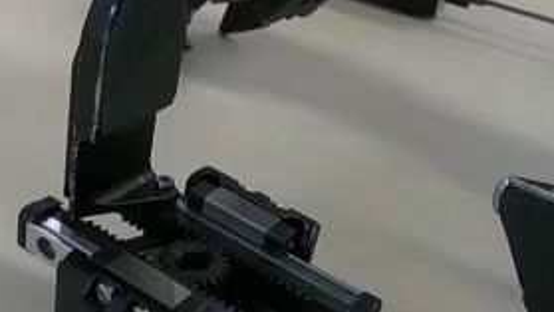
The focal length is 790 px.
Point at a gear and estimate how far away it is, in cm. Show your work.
Location: (185, 261)
Edge pixels: (160, 247), (221, 277)
Apparent size = √((221 − 160)² + (277 − 247)²) = 68 px
Physical size ≈ 1.6 cm
Depth = focal length × physical size / apparent size = 790 × 1.6 / 68 = 18.6 cm
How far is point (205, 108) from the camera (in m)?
0.343
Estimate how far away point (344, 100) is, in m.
0.374
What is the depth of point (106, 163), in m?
0.183
